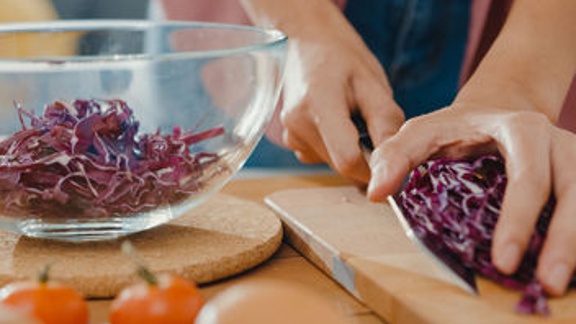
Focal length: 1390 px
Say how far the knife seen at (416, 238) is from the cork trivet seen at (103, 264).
about 18.3 centimeters
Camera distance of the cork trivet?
about 81.4 centimeters
